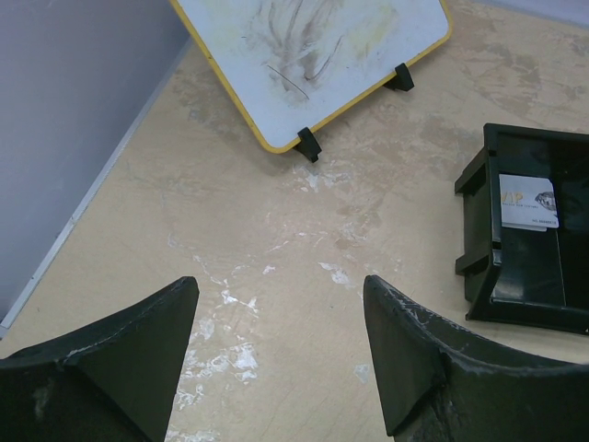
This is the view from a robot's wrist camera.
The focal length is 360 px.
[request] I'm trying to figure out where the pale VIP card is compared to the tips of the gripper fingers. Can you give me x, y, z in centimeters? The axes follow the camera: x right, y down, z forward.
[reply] [25.5, -4.9, 23.4]
